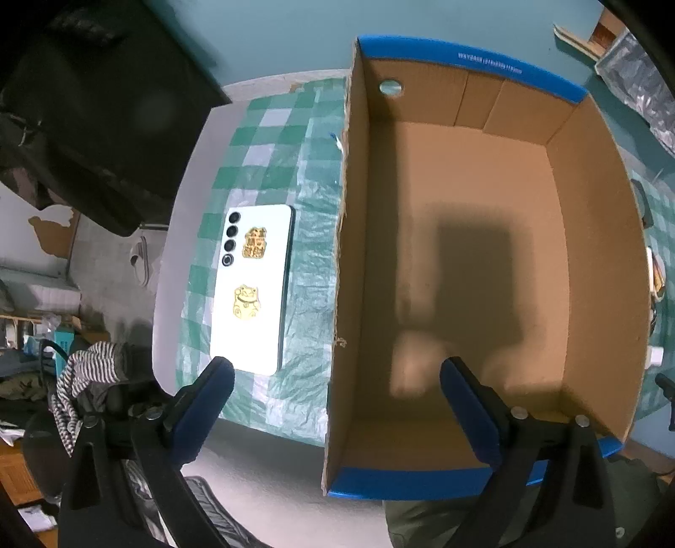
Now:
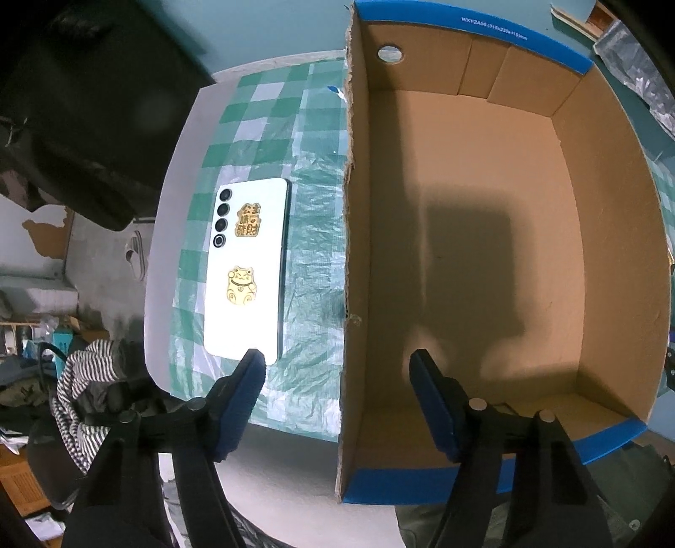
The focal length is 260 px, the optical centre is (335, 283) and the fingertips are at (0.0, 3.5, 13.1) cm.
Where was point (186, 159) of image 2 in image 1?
[198, 179]
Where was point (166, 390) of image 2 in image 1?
[171, 394]
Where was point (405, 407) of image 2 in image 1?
[392, 418]
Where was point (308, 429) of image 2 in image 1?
[302, 435]
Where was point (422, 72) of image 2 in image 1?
[421, 105]
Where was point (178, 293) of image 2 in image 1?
[187, 305]
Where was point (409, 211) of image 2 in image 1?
[402, 241]
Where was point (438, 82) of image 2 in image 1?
[435, 114]
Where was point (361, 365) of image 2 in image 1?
[349, 380]
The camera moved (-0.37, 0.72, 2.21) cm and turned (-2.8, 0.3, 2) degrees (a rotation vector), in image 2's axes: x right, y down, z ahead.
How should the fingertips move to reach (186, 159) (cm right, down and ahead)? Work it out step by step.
Match in image 1: (198, 179)
Lens distortion: too large to triangulate
Depth by eye ≈ 23.6 cm
Right of the camera ≈ -17.1 cm
Down from the camera ≈ -14.2 cm
Offset = (right, down, depth) - fingertips = (-17.1, -14.2, 23.6) - (0.0, 3.5, 13.1) = (-17.1, -17.7, 10.5) cm
Is that point where the fingertips would close? no
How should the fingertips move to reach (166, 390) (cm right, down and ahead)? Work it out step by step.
Match in image 1: (171, 394)
Lens distortion: too large to triangulate
Depth by eye ≈ 22.3 cm
Right of the camera ≈ -18.7 cm
Down from the camera ≈ 11.7 cm
Offset = (right, down, depth) - fingertips = (-18.7, 11.7, 22.3) - (0.0, 3.5, 13.1) = (-18.7, 8.2, 9.2) cm
Is that point where the fingertips would close? no
